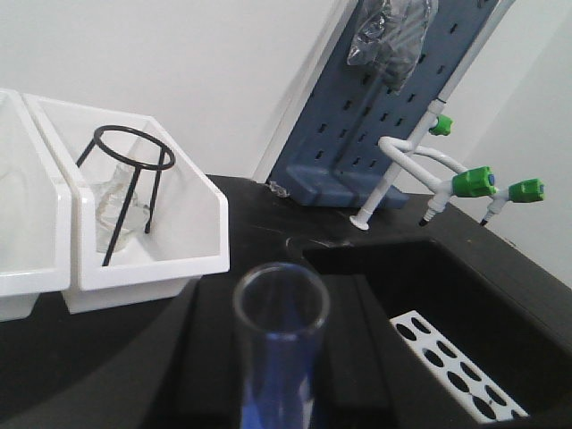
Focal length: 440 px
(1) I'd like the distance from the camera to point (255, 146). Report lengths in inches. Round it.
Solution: The camera is 32 inches from point (255, 146).
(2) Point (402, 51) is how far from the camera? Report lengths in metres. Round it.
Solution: It's roughly 0.77 metres from the lens.
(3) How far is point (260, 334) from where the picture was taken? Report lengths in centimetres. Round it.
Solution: Roughly 8 centimetres.
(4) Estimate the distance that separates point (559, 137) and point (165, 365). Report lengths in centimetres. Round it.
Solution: Approximately 143 centimetres.
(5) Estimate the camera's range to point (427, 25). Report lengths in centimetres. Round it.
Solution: Close to 78 centimetres.
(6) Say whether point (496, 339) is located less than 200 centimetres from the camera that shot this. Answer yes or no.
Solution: Yes.
